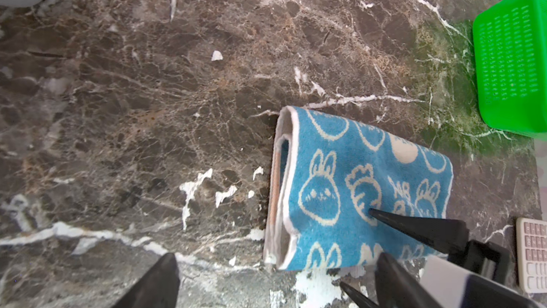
With the gripper as reference, the blue towel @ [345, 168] sits to the right.
The blue towel lies at roughly 248 mm from the camera.
